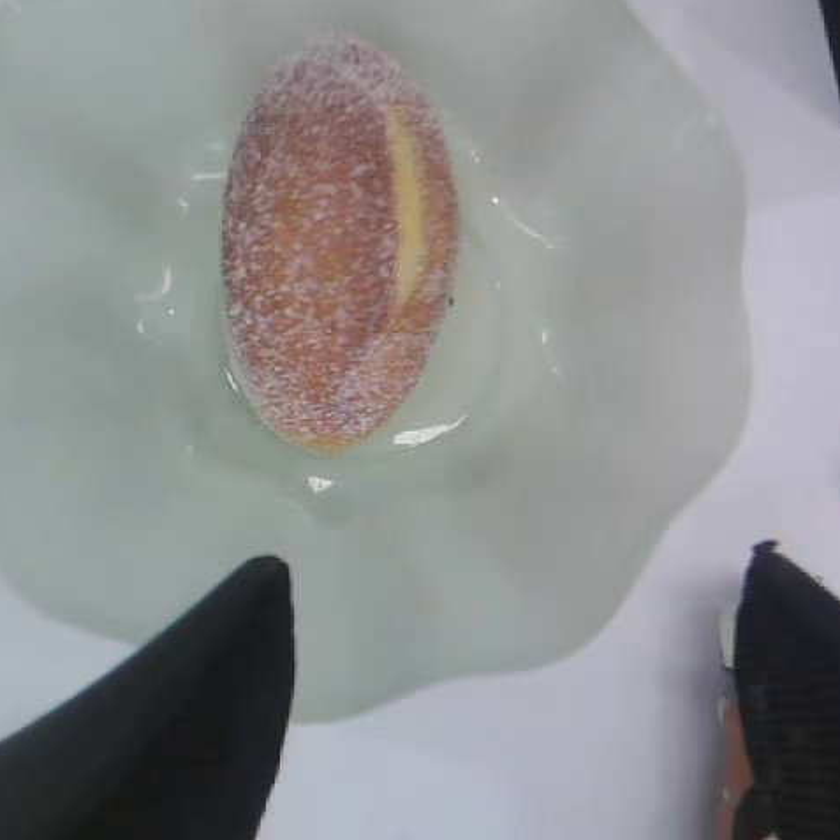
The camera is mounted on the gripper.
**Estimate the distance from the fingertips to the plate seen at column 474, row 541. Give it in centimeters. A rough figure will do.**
15 centimetres.

